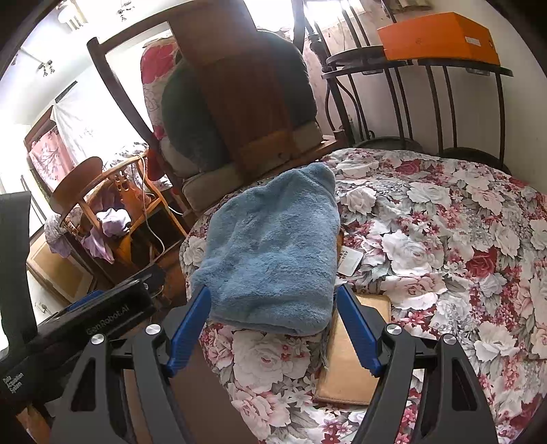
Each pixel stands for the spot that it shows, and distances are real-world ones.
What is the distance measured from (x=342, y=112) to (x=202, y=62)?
71.5 centimetres

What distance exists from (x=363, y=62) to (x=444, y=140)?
0.540m

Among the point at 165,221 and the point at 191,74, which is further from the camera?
the point at 165,221

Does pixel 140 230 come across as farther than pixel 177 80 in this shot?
Yes

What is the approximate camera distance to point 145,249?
1.015m

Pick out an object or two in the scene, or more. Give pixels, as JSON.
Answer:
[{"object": "black metal rack", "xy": [437, 101]}]

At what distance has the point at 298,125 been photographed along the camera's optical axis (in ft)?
1.928

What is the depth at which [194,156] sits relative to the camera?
0.519 meters

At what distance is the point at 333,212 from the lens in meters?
0.303

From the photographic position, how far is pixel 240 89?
43.1 cm

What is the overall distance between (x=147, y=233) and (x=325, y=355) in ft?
3.755

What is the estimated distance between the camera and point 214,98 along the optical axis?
1.370ft

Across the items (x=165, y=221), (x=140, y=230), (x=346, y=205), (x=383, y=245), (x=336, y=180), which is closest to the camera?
(x=383, y=245)

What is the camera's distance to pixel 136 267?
0.864 metres

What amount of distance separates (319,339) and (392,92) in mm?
1038

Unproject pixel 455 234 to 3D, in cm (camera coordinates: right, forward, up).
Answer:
(34.4, 28.9, -0.4)

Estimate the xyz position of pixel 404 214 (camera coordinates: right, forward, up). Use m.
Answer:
(0.250, 0.348, 0.033)

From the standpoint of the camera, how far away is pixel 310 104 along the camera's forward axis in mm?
563
